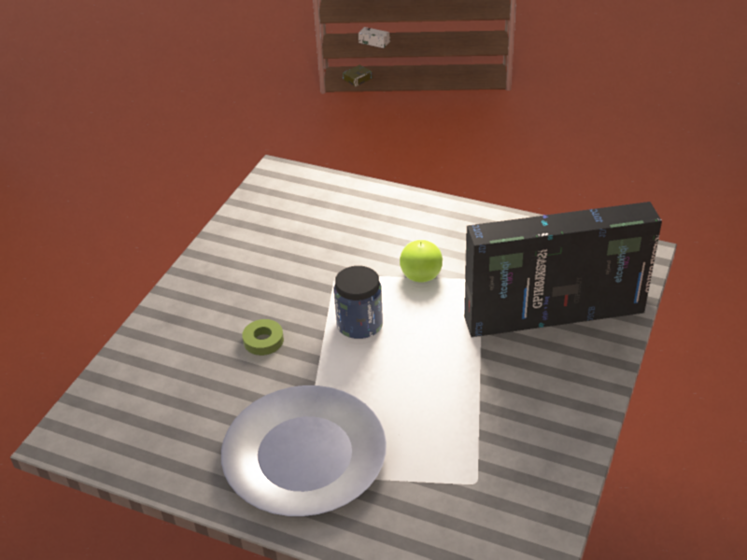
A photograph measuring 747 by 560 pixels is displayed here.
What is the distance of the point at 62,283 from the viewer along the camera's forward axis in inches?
117.96

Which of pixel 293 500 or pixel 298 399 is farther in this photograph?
pixel 298 399

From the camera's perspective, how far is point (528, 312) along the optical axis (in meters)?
1.743

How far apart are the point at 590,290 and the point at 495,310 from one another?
166mm

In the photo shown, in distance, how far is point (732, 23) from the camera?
399.8 cm

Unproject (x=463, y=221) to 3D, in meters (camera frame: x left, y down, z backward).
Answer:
(-0.177, -0.115, -2.003)

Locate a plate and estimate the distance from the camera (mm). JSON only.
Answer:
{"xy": [303, 450], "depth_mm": 1588}

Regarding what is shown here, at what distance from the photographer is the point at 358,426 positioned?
161.1 cm

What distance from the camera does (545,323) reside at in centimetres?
176.8

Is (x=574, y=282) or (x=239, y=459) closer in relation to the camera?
(x=239, y=459)

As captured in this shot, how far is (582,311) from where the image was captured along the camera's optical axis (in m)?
1.762

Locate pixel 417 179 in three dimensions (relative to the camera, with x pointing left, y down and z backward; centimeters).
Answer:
(-14.4, -32.6, -331.1)

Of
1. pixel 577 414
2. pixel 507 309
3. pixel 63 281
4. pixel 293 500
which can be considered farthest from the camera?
pixel 63 281

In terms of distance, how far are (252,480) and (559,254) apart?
60.9 cm

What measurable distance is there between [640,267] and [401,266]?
0.422 m

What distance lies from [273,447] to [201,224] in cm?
168.7

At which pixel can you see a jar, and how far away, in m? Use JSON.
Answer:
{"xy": [358, 301], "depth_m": 1.709}

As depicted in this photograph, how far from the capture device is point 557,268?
1686mm

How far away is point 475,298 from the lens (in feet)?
5.582
